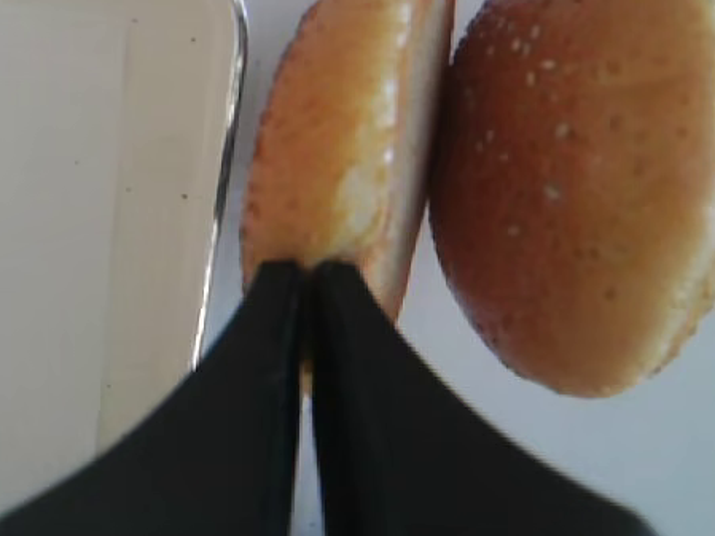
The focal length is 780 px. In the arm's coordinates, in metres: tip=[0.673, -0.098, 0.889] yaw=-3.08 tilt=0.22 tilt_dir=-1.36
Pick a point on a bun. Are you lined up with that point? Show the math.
Bun: pixel (602, 129)
Going straight down, the gripper lands at: (315, 190)
Gap right in the picture ~ 0.048 m
Gap up in the picture ~ 0.029 m
Picture right, in the arm's axes = (cos(yaw), sin(yaw)) = (cos(-3.08), sin(-3.08)) = (-0.998, -0.062)
Picture up, in the arm's axes = (-sin(yaw), cos(yaw)) = (0.062, -0.998)
Move = gap right * picture right + gap up * picture up = 0.048 * (-0.998, -0.062) + 0.029 * (0.062, -0.998) = (-0.046, -0.032) m
Goal = tip + move = (0.673, -0.098) + (-0.046, -0.032) = (0.627, -0.130) m
Distance to move = sqrt((-0.046)**2 + (-0.032)**2) = 0.056 m
Lined up (within 0.02 m)? 0.056 >= 0.02, so no
